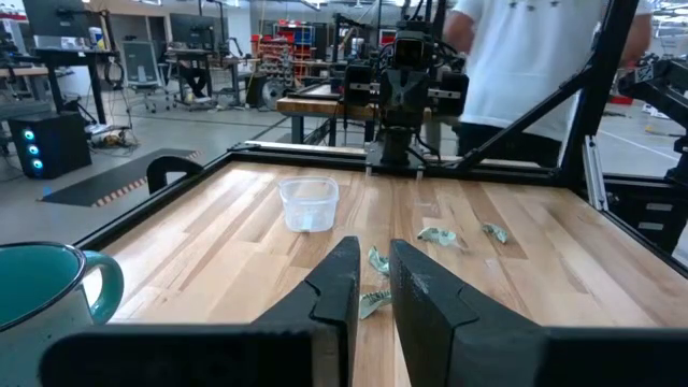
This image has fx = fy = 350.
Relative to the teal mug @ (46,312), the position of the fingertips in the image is higher.
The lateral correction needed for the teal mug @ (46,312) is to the left.
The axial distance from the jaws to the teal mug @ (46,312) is 8 cm.
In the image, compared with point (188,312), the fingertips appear higher.
